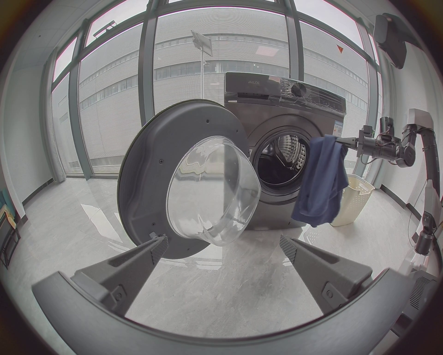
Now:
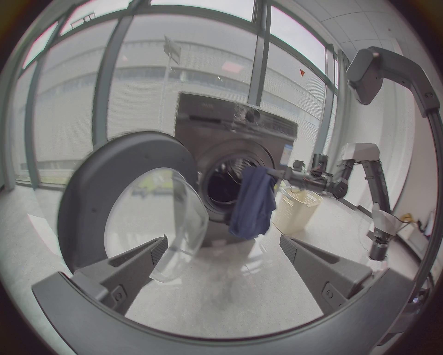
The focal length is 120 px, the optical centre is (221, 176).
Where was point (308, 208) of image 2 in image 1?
[360, 196]
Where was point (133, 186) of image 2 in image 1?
[194, 145]
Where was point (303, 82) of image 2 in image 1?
[343, 59]
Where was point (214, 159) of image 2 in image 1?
[263, 136]
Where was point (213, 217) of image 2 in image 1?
[262, 197]
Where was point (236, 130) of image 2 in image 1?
[284, 105]
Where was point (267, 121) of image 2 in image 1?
[314, 95]
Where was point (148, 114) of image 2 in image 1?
hidden
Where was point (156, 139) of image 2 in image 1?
[215, 105]
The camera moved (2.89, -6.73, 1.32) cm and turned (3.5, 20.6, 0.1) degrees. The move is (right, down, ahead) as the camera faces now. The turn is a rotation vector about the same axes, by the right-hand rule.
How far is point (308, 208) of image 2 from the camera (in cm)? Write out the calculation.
In image 1: (360, 196)
Lens distortion: too large to triangulate
Depth by eye ≈ 80.8 cm
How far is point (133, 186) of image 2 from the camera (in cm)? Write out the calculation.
In image 1: (194, 145)
Lens distortion: too large to triangulate
Depth by eye ≈ 19.0 cm
